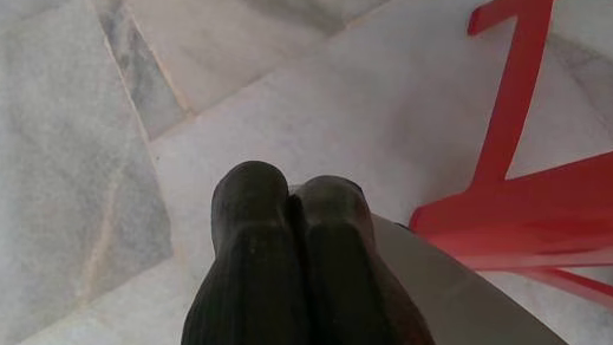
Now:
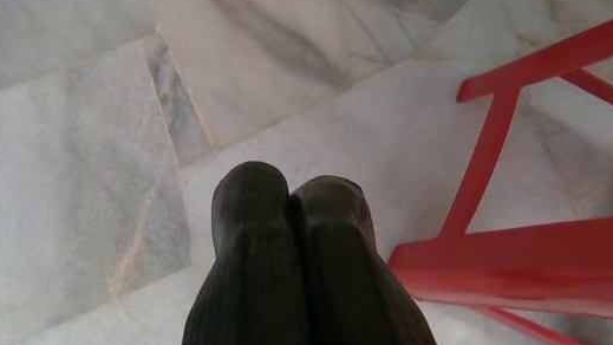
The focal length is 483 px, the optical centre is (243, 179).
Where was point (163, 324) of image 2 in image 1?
[146, 329]
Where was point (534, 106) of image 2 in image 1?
[557, 33]
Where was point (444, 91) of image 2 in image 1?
[452, 24]
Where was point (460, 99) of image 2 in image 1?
[471, 32]
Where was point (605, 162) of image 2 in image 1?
out of view
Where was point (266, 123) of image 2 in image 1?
[248, 79]
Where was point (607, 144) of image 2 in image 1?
out of view
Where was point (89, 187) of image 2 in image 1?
[41, 173]
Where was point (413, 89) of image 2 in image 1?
[417, 24]
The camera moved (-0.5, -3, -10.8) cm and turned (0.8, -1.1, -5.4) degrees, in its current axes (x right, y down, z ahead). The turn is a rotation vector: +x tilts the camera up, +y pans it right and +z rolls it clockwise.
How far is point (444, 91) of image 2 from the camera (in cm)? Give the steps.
Same point in image 1: (452, 24)
Lens distortion: small
Without the rotation = (452, 24) rotated by (-0.8, 1.1, 5.4) degrees = (476, 51)
Shift in y = 51 - 91 = -40 px
Pixels from centre = 51 - 179 = -128 px
Depth = (focal length * move down - pixels from centre * move ahead) / shift = (483 * (-3) - (-128) * (-10.8)) / (-40) = (-1449 - 1382.4) / (-40) = -2831.4 / (-40) = 70.8 cm
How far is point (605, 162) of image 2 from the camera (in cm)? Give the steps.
Same point in image 1: out of view, so can't triangulate
Depth by eye ≈ 69.0 cm
